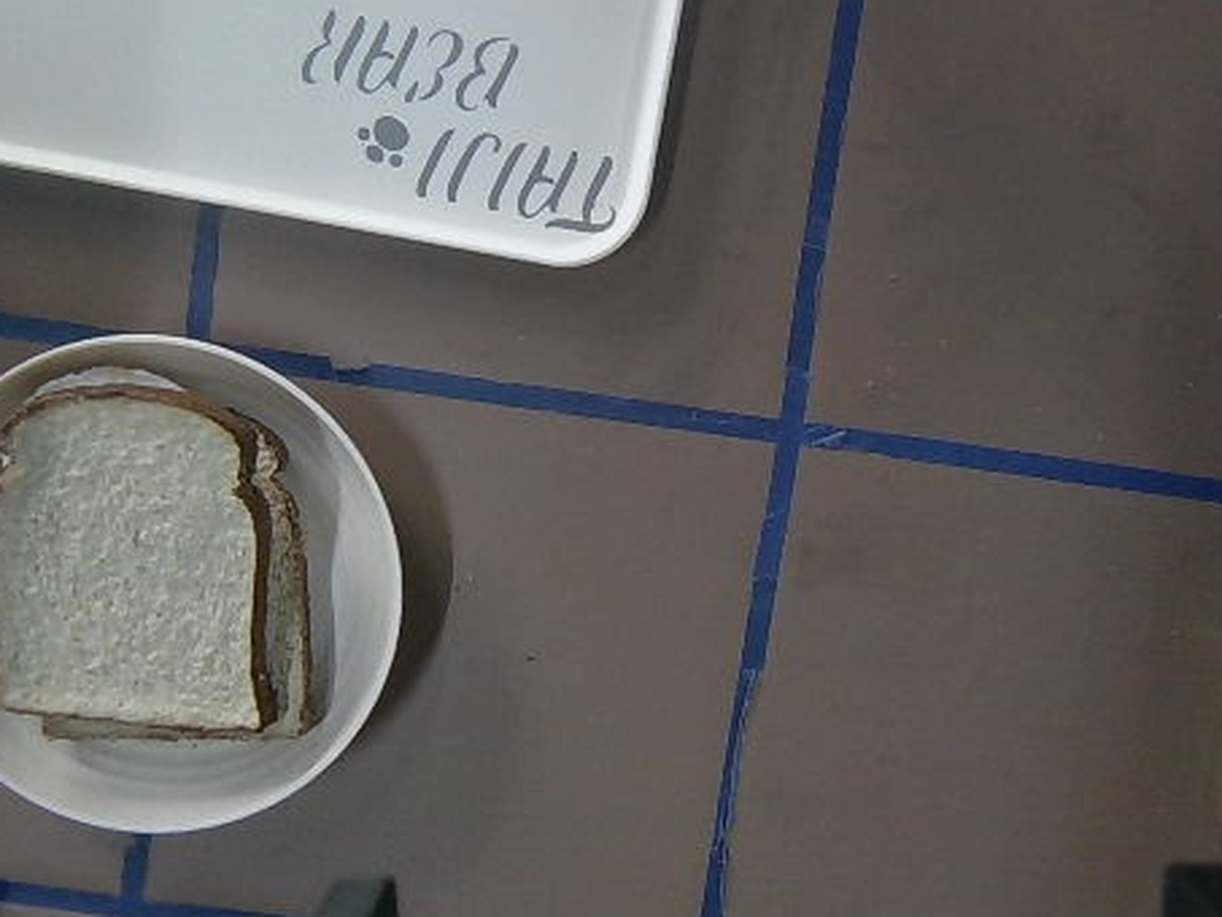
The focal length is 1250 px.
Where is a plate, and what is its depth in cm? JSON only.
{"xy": [144, 786], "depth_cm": 51.1}
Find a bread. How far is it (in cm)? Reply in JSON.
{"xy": [144, 535], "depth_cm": 46.9}
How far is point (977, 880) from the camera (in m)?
0.531
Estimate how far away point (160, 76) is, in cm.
49.6
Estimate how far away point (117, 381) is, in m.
0.485
